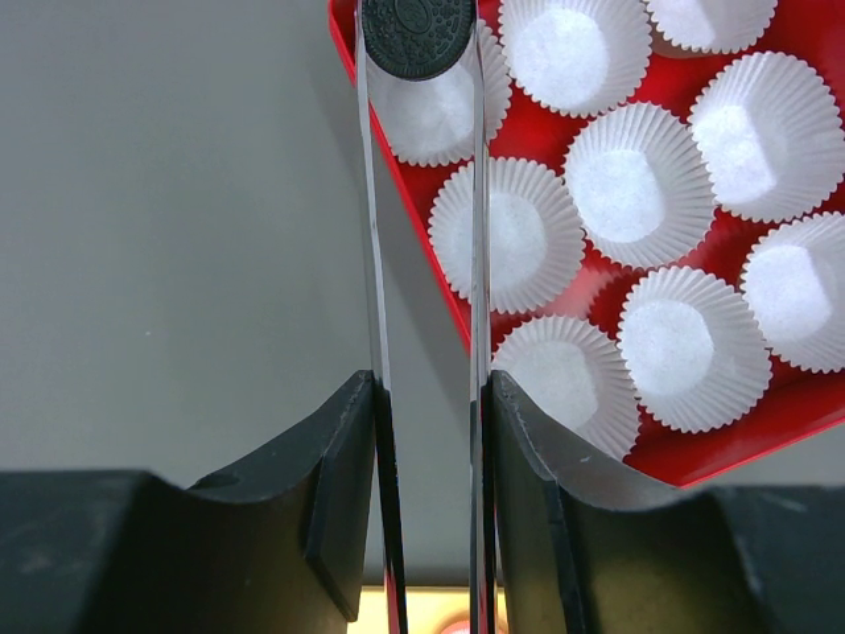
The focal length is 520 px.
Looking at a transparency of this image from the side where it reads correctly, is the red box at [802, 403] to the right or left?
Right.
Laying a cloth over one half of the frame, right or left, which half leaves the part of the red box at [802, 403] uncovered?
Left.
